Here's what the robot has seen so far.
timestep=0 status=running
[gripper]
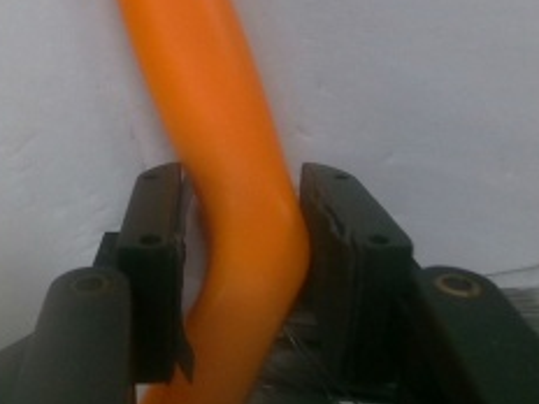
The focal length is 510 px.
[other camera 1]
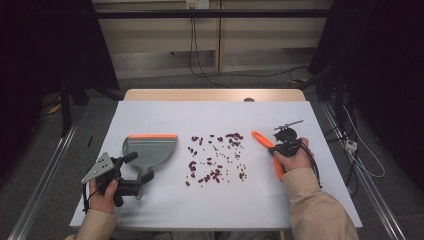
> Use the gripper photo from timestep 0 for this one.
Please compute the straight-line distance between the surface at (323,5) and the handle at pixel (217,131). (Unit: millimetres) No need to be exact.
58 mm
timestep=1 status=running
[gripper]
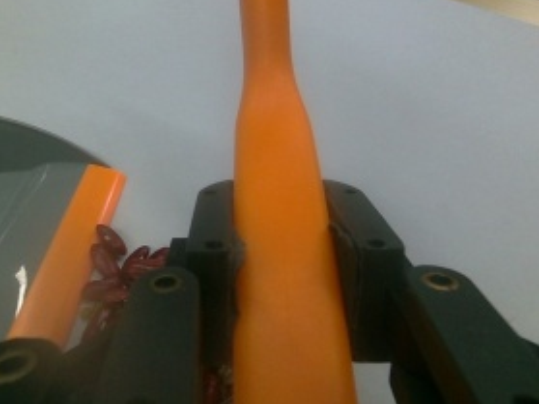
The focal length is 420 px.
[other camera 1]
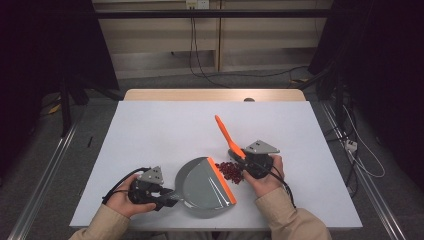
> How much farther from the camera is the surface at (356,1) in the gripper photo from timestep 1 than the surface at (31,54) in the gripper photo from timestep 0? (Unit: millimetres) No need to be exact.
193 mm
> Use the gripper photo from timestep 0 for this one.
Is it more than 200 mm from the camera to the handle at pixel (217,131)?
no
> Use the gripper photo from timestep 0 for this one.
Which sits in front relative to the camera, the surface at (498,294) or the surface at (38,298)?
the surface at (498,294)
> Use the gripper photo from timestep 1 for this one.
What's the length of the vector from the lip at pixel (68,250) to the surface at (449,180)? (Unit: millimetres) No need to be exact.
170 mm
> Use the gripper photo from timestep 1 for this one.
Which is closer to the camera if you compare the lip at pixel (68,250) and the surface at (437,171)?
the lip at pixel (68,250)
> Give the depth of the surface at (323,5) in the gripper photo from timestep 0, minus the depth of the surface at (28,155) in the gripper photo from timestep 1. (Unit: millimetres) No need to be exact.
-58 mm
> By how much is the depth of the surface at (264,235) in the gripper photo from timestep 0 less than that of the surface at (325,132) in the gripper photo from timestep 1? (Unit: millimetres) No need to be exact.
130 mm
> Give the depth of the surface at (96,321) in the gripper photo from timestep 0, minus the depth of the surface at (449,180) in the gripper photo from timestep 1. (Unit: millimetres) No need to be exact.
-144 mm
